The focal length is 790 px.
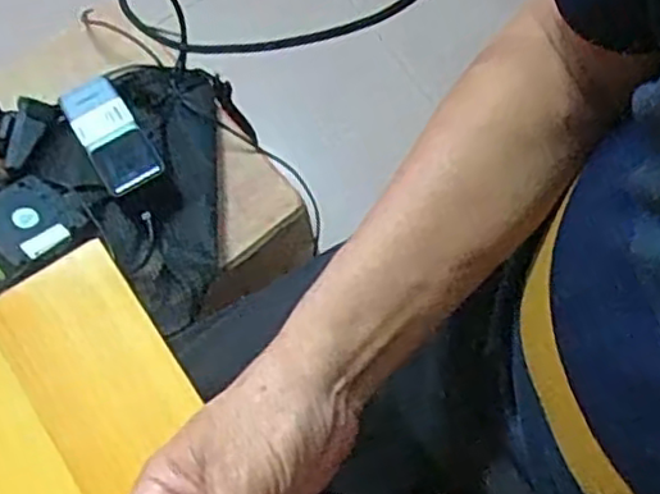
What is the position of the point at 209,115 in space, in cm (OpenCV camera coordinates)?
(-12.0, -13.1, 81.5)

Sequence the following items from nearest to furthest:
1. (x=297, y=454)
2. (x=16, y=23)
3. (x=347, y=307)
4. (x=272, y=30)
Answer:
1. (x=297, y=454)
2. (x=347, y=307)
3. (x=272, y=30)
4. (x=16, y=23)

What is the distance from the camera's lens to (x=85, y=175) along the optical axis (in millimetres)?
819

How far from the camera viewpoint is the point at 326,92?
1.058m

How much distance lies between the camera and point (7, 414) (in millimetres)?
442

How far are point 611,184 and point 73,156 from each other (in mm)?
596

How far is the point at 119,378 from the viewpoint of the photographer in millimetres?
453

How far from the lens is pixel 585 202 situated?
38.7 centimetres

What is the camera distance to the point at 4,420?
44.1 centimetres

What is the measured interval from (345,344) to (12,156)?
0.566 m

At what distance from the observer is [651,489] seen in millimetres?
343

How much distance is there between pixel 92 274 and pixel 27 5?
1449mm

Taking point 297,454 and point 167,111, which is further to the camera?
point 167,111

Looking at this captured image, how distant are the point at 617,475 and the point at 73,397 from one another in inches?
11.48

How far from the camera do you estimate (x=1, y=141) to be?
798 mm

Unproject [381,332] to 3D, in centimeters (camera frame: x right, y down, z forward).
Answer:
(2.4, 4.0, 37.4)

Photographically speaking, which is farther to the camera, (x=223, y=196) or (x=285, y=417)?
(x=223, y=196)

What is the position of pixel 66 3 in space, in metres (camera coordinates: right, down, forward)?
(-0.539, -0.500, 1.702)

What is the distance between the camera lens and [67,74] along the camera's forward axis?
2.919 ft

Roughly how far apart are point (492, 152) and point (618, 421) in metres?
0.147

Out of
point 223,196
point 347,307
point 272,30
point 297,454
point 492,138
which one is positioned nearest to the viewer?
point 297,454

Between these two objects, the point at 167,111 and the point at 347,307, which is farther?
the point at 167,111

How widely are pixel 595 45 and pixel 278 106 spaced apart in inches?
26.80
